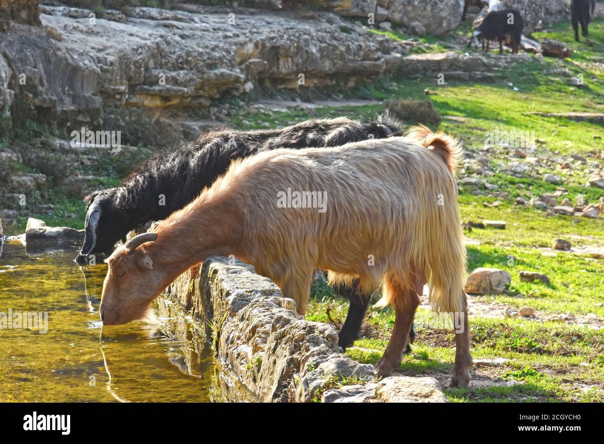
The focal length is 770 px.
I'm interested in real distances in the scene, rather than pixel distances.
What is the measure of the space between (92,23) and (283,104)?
17.1 ft

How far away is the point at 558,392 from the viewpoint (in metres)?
5.68

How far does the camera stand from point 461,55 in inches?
1048

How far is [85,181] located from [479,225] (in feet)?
21.7

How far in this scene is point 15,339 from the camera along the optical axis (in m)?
6.05

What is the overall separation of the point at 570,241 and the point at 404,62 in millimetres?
13807

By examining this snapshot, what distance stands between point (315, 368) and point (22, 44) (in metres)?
11.6

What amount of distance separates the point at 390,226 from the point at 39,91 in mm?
9448

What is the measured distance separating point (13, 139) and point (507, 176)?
9.61 m

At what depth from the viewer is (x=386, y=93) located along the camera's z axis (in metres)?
23.0

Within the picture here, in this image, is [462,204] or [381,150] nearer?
[381,150]

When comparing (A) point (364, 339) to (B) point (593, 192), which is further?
(B) point (593, 192)

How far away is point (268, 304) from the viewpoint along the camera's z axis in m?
5.11

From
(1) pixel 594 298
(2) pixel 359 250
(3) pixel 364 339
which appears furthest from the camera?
(1) pixel 594 298

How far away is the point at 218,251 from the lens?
235 inches

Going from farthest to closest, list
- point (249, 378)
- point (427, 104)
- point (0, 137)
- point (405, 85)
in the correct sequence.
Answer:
point (405, 85)
point (427, 104)
point (0, 137)
point (249, 378)

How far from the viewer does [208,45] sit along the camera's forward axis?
1802 cm

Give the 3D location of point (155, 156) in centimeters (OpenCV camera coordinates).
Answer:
(-155, -70, 822)

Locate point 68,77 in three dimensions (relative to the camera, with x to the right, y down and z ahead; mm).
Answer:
(-4278, -2657, 14203)

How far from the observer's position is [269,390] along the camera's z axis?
4496mm

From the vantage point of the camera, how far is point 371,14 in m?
24.0

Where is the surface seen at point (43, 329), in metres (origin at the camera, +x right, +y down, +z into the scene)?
(-2.14, 0.89, 6.41)

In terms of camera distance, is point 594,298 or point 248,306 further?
point 594,298
